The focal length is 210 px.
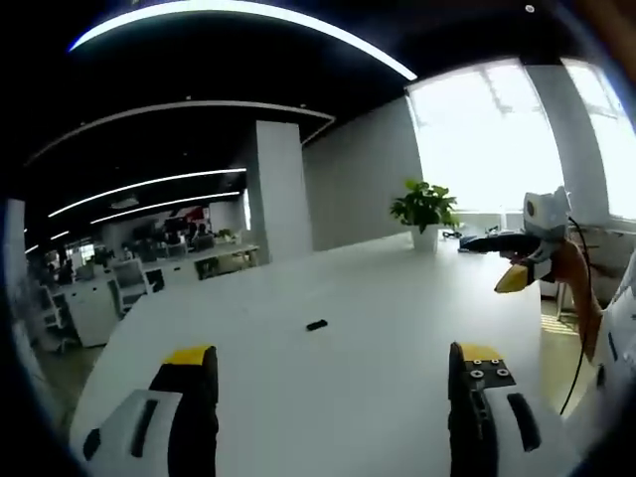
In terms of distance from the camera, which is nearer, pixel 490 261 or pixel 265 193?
pixel 490 261

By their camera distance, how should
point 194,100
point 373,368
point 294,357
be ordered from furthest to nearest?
point 194,100, point 294,357, point 373,368

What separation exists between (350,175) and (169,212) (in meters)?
4.450

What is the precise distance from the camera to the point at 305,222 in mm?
3595

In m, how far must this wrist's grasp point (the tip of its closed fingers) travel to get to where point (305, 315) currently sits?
0.365

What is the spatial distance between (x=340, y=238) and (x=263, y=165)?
75.67 inches

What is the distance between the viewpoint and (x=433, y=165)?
2242 millimetres

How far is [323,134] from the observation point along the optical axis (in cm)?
380.7

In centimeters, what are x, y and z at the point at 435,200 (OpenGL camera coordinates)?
(52.8, 24.5, -91.5)

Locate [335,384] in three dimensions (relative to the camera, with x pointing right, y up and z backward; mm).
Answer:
(11, -180, -244)

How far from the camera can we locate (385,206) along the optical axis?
300.6 cm

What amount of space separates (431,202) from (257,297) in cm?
87.4

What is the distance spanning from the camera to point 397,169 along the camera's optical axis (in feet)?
8.833

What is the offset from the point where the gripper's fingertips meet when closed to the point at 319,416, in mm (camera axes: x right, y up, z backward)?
(-7, -141, -63)

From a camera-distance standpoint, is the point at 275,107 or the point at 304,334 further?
the point at 275,107

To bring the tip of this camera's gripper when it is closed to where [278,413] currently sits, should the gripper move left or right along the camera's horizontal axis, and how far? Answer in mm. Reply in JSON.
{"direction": "left", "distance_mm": 56}

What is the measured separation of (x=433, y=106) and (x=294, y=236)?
288.5 cm

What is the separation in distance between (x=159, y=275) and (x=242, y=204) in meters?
3.396

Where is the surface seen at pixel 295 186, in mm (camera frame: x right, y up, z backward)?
(-540, 1085, -3438)

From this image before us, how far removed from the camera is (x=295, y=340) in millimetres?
369

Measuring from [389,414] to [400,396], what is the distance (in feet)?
0.110

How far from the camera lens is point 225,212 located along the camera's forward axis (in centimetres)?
472.1

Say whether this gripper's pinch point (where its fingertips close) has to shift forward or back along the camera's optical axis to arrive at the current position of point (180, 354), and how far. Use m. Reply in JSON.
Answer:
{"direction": "back", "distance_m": 0.047}

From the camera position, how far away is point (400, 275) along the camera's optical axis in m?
0.669

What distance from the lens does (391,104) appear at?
2419 millimetres

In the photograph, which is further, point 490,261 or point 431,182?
point 431,182

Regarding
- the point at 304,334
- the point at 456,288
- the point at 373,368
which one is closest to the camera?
the point at 373,368
